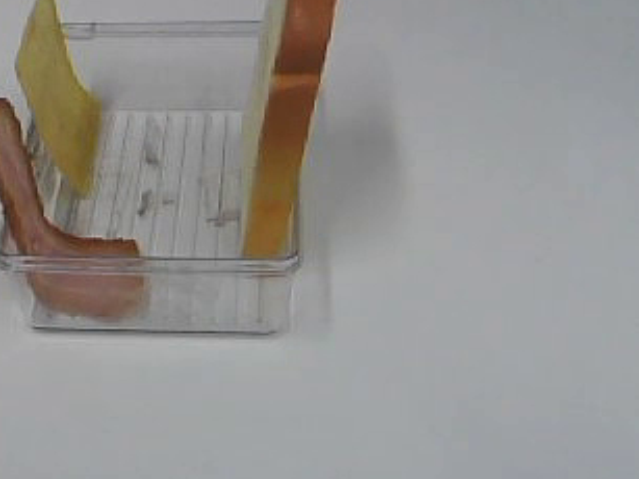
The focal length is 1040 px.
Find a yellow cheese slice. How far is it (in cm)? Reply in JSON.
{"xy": [65, 109], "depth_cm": 53.2}
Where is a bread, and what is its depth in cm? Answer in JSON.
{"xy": [300, 7], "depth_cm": 41.0}
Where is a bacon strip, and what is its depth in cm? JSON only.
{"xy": [100, 296], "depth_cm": 46.3}
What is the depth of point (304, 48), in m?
0.414
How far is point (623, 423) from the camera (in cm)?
43.0
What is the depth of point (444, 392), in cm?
44.6
